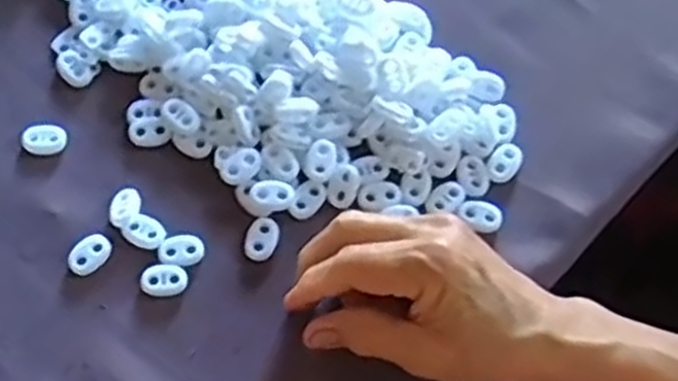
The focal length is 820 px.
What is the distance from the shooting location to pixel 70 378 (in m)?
0.377

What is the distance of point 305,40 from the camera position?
17.45 inches

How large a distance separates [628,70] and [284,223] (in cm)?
21.4

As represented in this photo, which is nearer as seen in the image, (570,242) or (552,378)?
(552,378)

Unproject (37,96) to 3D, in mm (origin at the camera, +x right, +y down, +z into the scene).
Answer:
(-163, -51, 433)

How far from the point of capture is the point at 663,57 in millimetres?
484

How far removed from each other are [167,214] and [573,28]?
0.254 metres

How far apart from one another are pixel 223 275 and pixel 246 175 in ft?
0.173

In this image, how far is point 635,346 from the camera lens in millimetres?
371

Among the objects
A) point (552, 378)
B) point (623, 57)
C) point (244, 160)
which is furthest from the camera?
point (623, 57)

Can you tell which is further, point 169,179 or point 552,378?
point 169,179

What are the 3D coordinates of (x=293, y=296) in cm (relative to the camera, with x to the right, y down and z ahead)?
(-2.2, 5.0, 38.2)

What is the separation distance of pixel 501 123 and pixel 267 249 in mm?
144

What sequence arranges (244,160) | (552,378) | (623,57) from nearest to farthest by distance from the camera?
(552,378)
(244,160)
(623,57)

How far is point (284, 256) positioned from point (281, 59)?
10.8cm

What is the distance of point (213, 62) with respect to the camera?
0.434 meters

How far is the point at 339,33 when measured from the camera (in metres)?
0.439

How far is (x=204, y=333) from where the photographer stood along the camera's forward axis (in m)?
0.395

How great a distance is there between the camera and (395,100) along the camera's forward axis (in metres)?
0.434

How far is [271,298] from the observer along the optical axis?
0.404 metres

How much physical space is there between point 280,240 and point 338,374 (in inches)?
2.85

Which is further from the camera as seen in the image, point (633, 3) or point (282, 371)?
point (633, 3)

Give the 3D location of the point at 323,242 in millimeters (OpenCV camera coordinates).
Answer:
(-8, 24, 379)
